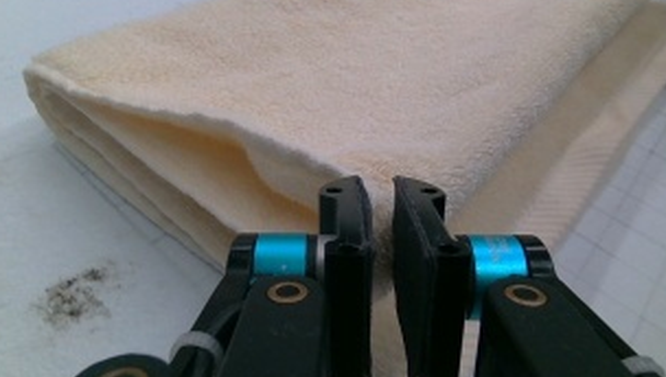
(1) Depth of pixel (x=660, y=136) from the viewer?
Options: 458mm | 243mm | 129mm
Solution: 243mm
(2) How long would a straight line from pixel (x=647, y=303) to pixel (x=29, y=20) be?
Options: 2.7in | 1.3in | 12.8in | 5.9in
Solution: 12.8in
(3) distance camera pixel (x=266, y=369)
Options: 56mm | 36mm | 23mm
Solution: 56mm
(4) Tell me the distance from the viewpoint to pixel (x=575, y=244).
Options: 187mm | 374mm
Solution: 187mm
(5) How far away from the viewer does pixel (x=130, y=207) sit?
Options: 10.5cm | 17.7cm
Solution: 17.7cm
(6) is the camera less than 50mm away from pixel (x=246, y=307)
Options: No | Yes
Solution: No
